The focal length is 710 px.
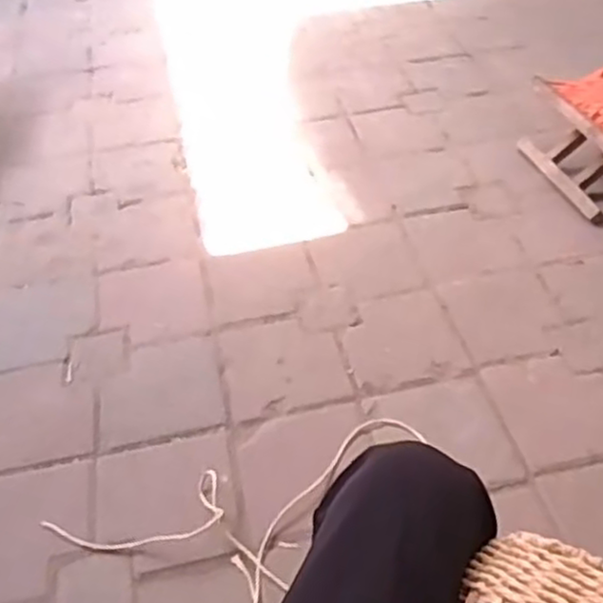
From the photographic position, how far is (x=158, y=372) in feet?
3.931

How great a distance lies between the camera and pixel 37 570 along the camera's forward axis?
38.08 inches

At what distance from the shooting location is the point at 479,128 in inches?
65.50

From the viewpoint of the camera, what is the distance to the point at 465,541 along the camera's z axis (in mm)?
492

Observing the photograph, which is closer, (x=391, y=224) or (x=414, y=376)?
(x=414, y=376)

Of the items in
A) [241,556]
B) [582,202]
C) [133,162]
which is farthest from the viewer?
[133,162]

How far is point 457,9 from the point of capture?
7.261 ft

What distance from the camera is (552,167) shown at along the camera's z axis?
1521 millimetres

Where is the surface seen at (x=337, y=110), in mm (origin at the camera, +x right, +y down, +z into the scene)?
(91, -487, 1780)

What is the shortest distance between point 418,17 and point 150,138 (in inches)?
39.88

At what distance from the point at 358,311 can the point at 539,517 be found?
0.462 metres

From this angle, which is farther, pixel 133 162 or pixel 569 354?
pixel 133 162

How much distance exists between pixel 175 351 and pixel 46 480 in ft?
0.948

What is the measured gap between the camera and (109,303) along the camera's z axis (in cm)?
132.2

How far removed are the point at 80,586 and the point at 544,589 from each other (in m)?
0.720

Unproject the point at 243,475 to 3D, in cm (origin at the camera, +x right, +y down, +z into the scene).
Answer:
(-8.4, 24.9, 104.3)

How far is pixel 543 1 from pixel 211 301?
5.249ft

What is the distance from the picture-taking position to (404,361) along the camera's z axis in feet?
3.888

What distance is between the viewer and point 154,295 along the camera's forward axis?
51.69 inches

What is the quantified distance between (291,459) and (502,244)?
2.047 feet

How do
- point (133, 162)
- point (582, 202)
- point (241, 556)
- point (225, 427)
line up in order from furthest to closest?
1. point (133, 162)
2. point (582, 202)
3. point (225, 427)
4. point (241, 556)

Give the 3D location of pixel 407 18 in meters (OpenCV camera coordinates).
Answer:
(0.336, -0.898, 2.190)

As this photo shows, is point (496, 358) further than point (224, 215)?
No
